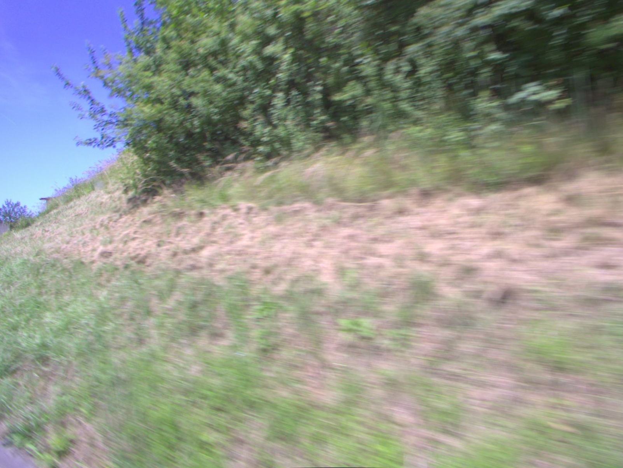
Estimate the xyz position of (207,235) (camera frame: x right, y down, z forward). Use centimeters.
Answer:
(-134, 2, 507)

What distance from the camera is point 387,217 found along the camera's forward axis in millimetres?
3708

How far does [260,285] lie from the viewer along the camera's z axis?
3.55 meters

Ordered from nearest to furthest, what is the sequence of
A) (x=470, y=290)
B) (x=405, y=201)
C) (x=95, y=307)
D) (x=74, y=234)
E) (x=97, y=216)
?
(x=470, y=290)
(x=405, y=201)
(x=95, y=307)
(x=74, y=234)
(x=97, y=216)

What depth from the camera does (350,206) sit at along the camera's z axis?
13.2 feet

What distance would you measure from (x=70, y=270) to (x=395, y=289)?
501cm

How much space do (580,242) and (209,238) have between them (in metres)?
3.95

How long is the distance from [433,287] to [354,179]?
5.75 feet

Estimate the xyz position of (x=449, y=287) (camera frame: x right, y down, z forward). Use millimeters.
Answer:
(984, 361, 2648)

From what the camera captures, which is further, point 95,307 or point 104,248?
point 104,248

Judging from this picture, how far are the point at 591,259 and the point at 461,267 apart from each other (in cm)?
81

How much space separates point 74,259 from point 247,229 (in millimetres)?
3156

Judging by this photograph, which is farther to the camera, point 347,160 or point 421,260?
point 347,160

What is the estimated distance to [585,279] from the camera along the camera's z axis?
7.33 feet

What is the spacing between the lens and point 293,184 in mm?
4791

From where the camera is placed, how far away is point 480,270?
2635 millimetres

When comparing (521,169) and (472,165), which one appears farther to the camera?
(472,165)

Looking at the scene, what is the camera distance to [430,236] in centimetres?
317

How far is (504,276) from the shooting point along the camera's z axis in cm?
251

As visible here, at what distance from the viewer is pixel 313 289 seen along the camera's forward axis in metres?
3.08

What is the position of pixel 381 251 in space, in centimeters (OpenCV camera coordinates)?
(60, 15, 327)

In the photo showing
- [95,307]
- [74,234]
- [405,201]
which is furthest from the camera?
[74,234]

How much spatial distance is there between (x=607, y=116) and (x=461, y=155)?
125cm
